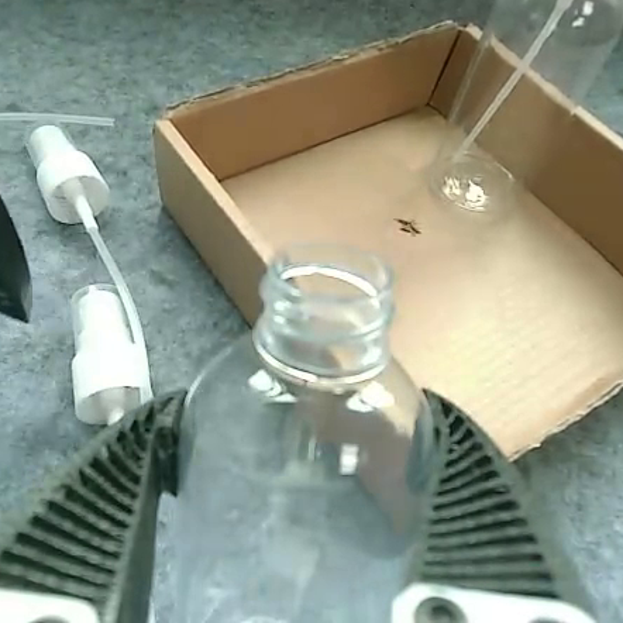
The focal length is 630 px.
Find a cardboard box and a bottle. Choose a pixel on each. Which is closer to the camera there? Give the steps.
Cardboard box: at (539, 312), depth ≈ 24.4 cm
Bottle: at (307, 436), depth ≈ 10.7 cm
Compare the depths: 10.7 < 24.4
Closer to the camera: bottle
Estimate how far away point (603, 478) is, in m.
0.21
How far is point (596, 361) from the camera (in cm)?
23.3
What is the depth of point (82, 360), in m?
0.20
